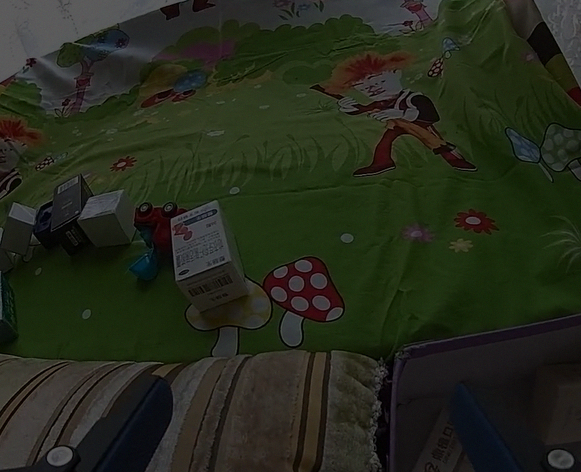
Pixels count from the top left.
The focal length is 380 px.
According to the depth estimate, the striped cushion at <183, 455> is 0.14 m from the camera.
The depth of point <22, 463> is 0.12 m.
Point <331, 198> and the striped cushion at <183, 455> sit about 0.24 m from each other.
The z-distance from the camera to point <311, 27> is 0.55 m.
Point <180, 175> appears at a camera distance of 0.39 m.
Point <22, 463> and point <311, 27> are 0.64 m apart.
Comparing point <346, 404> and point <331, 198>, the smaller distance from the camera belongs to point <346, 404>.
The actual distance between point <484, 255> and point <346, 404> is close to 0.15 m.
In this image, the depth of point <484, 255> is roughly 0.25 m.
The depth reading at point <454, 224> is 0.28 m.
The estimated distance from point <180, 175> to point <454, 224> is 0.28 m.
